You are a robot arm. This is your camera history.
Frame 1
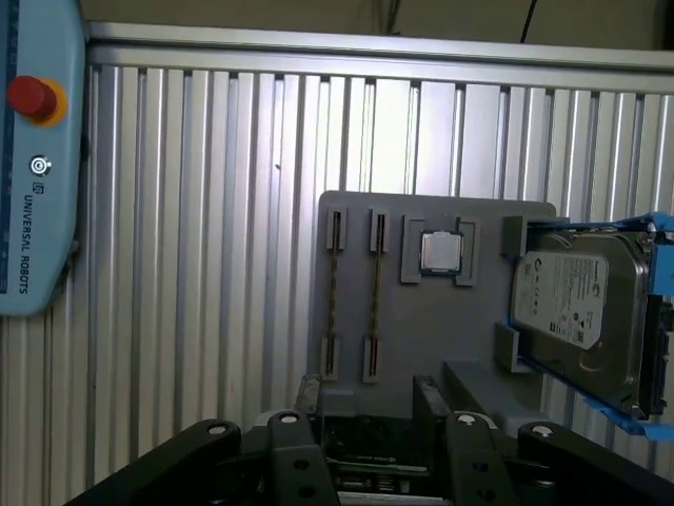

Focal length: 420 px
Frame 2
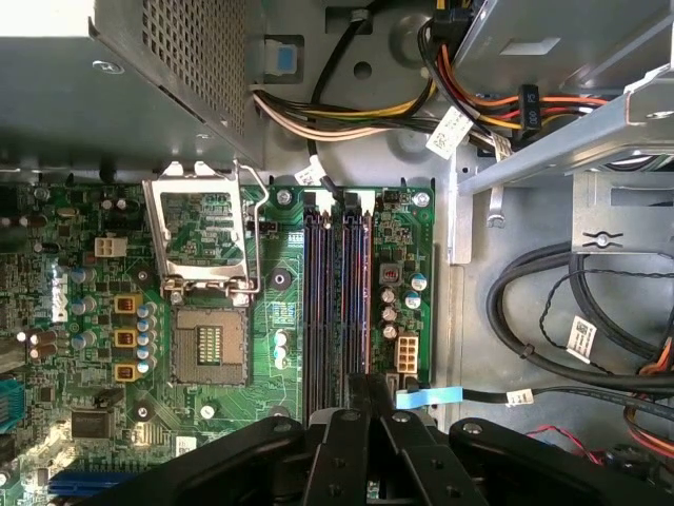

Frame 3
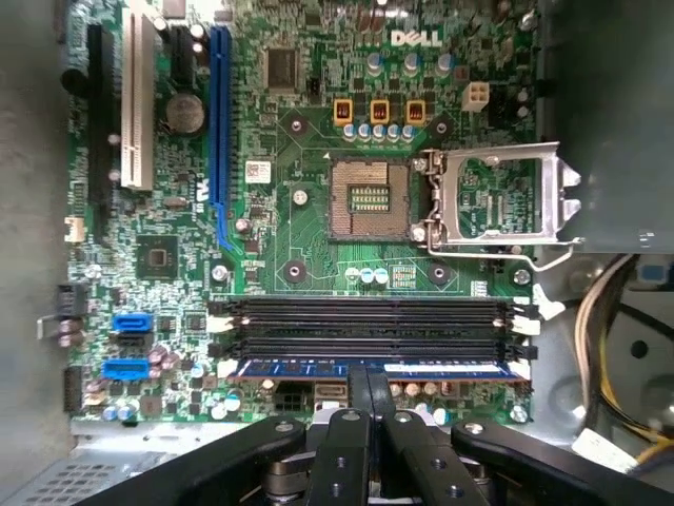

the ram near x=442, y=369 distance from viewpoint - 20 centimeters
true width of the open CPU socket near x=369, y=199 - 4 centimeters
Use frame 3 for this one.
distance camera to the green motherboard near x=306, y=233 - 22 centimeters
